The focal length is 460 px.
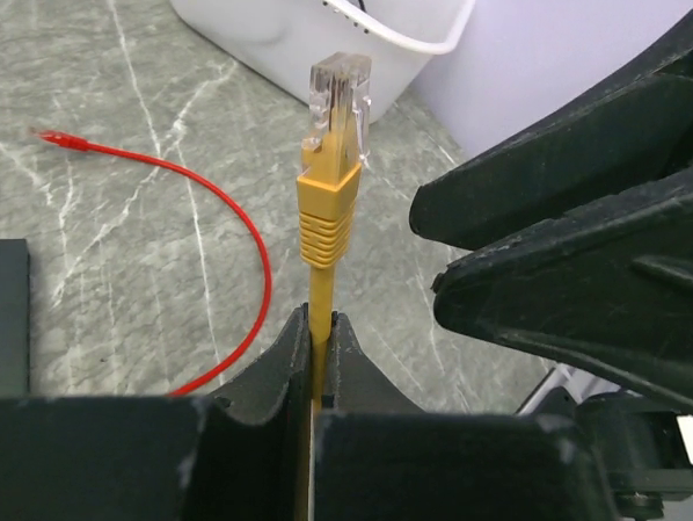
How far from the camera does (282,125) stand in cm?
52.2

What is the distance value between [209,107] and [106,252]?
0.20 metres

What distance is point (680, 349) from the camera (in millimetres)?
86

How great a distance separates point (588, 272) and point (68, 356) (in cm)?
34.7

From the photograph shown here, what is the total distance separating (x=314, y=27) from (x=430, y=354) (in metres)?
0.35

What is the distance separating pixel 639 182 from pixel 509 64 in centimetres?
56.4

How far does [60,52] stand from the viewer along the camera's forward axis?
0.44 metres

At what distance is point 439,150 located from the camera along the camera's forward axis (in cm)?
63.2

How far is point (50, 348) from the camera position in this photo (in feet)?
1.04

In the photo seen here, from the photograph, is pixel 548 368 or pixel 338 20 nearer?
pixel 338 20

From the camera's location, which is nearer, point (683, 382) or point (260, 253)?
point (683, 382)

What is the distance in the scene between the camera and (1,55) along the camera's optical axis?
1.346 feet

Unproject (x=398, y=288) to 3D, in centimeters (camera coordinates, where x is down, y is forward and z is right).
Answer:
(2.9, 48.0, 5.4)

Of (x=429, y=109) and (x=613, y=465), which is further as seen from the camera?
(x=429, y=109)

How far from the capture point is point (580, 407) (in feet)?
1.21

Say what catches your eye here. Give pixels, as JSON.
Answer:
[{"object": "red cable", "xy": [240, 210]}]

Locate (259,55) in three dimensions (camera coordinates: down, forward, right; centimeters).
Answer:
(-23.3, 51.5, -9.9)

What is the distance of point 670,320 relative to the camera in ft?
0.27
